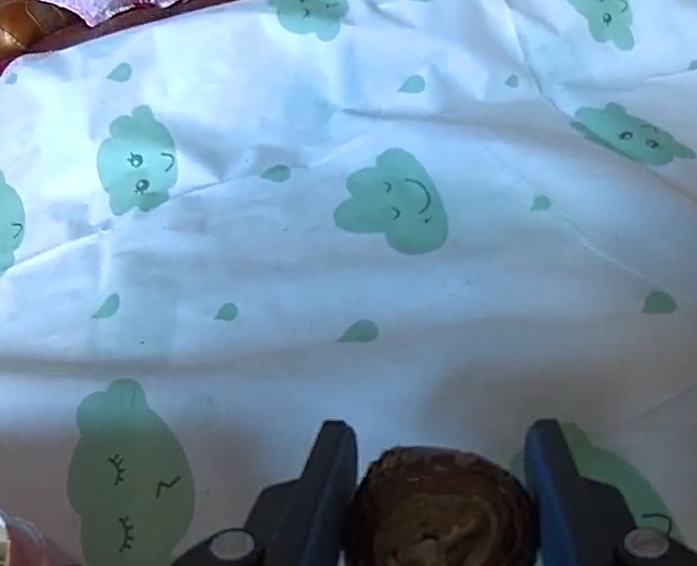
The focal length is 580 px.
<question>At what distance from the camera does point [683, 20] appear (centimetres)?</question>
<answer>29.7 cm</answer>
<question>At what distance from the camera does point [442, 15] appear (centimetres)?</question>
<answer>28.5 cm</answer>
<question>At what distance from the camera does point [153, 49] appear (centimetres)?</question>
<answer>28.4 cm</answer>
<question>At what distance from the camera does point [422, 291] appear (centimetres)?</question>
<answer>19.5 cm</answer>
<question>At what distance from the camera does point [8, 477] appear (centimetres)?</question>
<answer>16.0 cm</answer>
